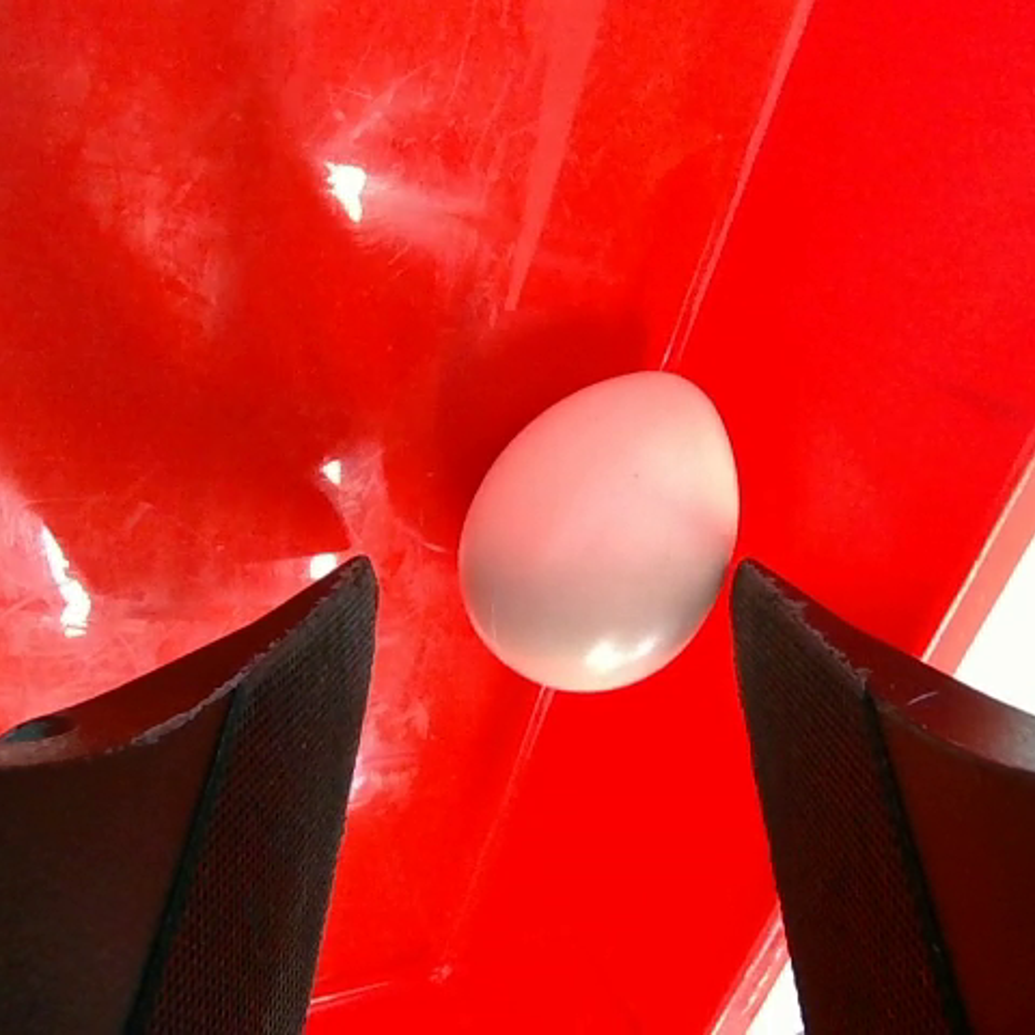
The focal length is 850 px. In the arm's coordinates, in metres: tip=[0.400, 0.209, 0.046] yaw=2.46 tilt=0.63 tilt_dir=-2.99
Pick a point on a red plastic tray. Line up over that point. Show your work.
Red plastic tray: pixel (225, 279)
Going straight down, the gripper lands at: (546, 618)
Error right in the picture ≈ -0.042 m
Error up in the picture ≈ 0.058 m
Picture right, in the arm's axes = (cos(yaw), sin(yaw)) = (cos(2.46), sin(2.46)) = (-0.777, 0.630)
Picture up, in the arm's axes = (-sin(yaw), cos(yaw)) = (-0.630, -0.777)
Move = error right × picture right + error up × picture up = -0.042 × (-0.777, 0.630) + 0.058 × (-0.630, -0.777) = (-0.004, -0.072) m
Target = tip + move = (0.400, 0.209) + (-0.004, -0.072) = (0.396, 0.137) m
Length of the move = √((-0.004)² + (-0.072)²) = 0.072 m
Lined up before moving (within 0.02 m)? 0.072 ≥ 0.02, so no
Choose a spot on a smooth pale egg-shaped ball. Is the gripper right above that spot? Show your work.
Smooth pale egg-shaped ball: pixel (598, 533)
Going straight down, the gripper lands at: (546, 618)
Error right in the picture ≈ 0.008 m
Error up in the picture ≈ 0.017 m
Picture right, in the arm's axes = (cos(yaw), sin(yaw)) = (cos(2.46), sin(2.46)) = (-0.777, 0.630)
Picture up, in the arm's axes = (-sin(yaw), cos(yaw)) = (-0.630, -0.777)
Move = error right × picture right + error up × picture up = 0.008 × (-0.777, 0.630) + 0.017 × (-0.630, -0.777) = (-0.017, -0.008) m
Target = tip + move = (0.400, 0.209) + (-0.017, -0.008) = (0.383, 0.201) m
Length of the move = √((-0.017)² + (-0.008)²) = 0.019 m
Lined up (within 0.02 m)? 0.019 < 0.02, so yes
